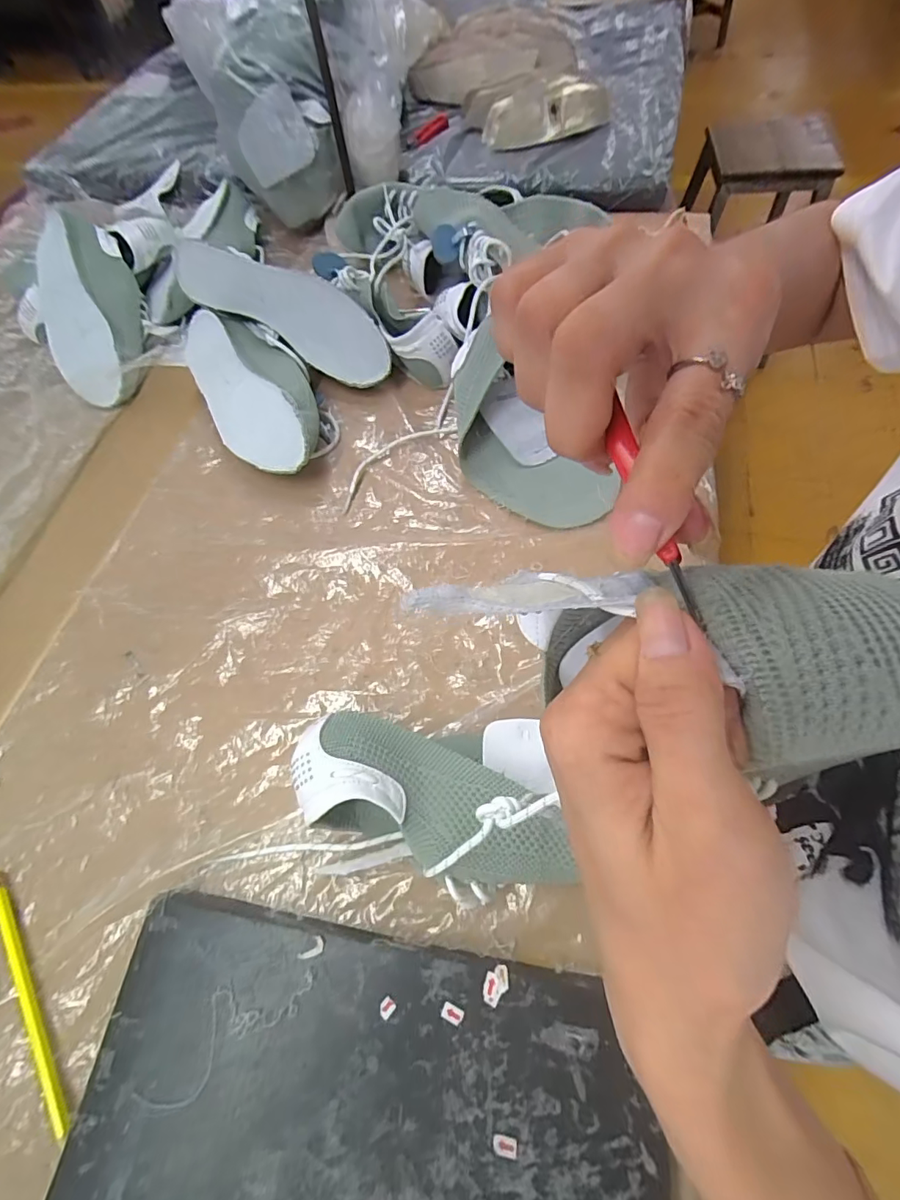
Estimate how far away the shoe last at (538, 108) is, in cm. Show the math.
Opposite edges: (482, 129), (608, 99)
True size ~ 18.3 cm
Size in the image = sqrt((608 - 482)**2 + (129 - 99)**2) = 130 px
Focal length ~ 500 px
Distance = focal length * true size / size in the image = 500 * 18.3 / 130 = 70.4 cm
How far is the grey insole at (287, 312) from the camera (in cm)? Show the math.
Opposite edges: (174, 245), (392, 367)
True size ~ 25.8 cm
Size in the image = sqrt((392 - 174)**2 + (367 - 245)**2) = 250 px
Distance = focal length * true size / size in the image = 500 * 25.8 / 250 = 51.6 cm
